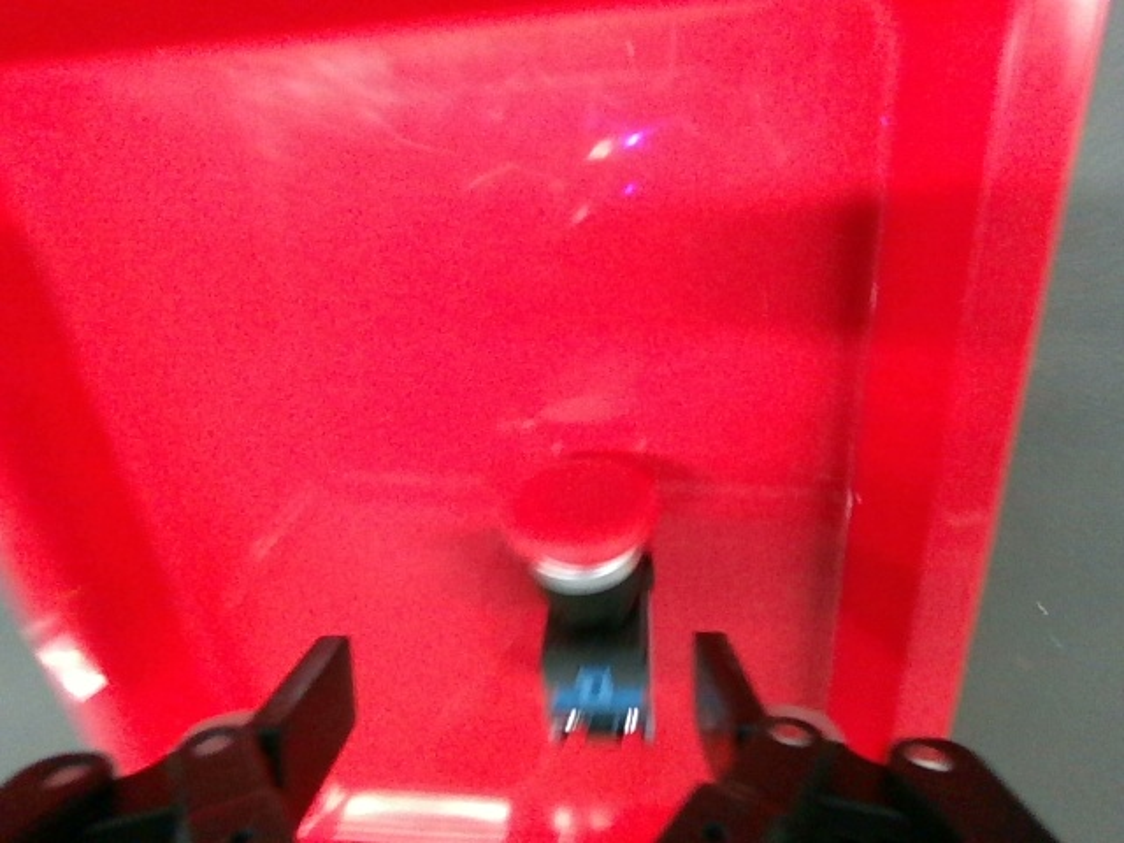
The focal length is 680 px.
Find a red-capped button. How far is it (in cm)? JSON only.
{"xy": [583, 510], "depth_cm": 16.9}
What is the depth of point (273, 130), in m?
0.162
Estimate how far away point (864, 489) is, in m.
0.182
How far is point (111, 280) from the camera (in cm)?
18.4
